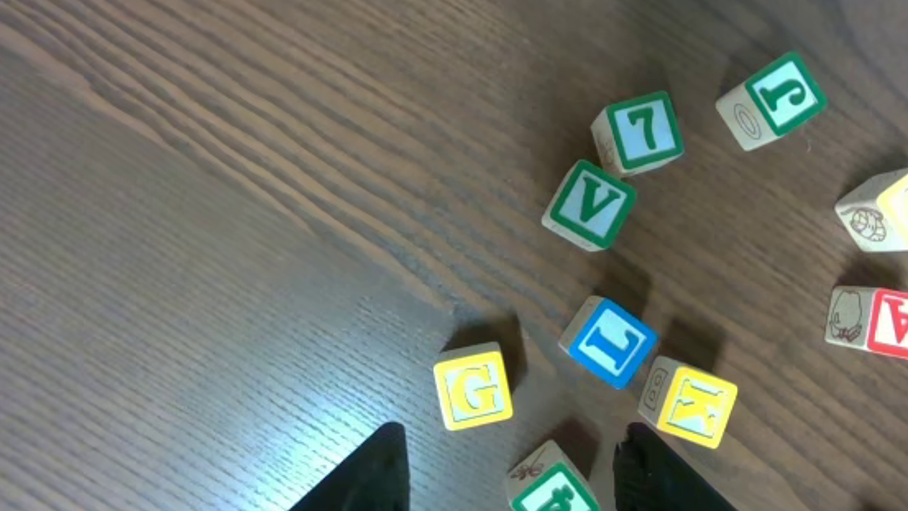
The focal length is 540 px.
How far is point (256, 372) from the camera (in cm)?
25.4
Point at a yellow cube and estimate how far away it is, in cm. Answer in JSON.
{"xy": [468, 368], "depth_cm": 23.0}
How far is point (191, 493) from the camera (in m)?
0.25
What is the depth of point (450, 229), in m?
0.26
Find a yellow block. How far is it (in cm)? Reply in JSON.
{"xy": [703, 395], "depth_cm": 23.6}
